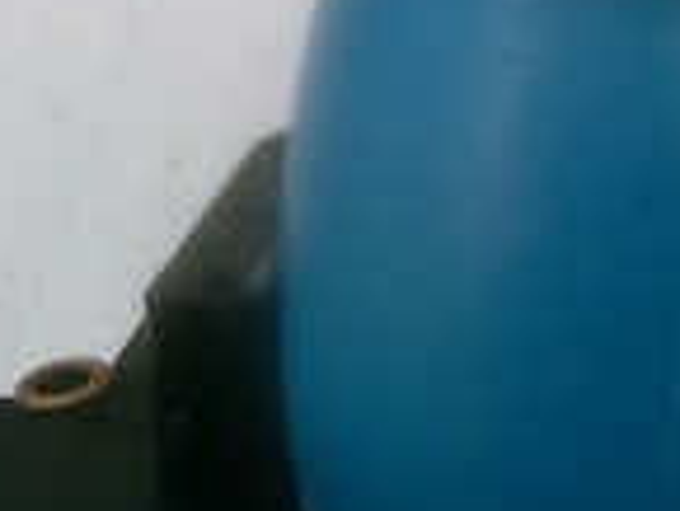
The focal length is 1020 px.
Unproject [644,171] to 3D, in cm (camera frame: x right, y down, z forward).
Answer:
(1.5, -0.4, 4.8)

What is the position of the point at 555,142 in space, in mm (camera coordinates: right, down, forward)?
(11, -6, 49)

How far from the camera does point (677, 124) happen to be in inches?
1.84

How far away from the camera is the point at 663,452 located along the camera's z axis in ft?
0.169

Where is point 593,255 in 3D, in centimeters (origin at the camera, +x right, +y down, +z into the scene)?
(1.3, 0.0, 5.0)

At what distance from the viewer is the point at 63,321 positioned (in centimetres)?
27.4

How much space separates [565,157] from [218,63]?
0.846 feet

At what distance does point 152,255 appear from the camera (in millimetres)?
277

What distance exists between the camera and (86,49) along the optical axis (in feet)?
1.011

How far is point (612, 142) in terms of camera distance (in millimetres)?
48

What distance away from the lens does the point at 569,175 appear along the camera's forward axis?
4.9cm

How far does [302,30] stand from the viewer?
29.7 centimetres

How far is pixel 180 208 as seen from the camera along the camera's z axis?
28.1cm
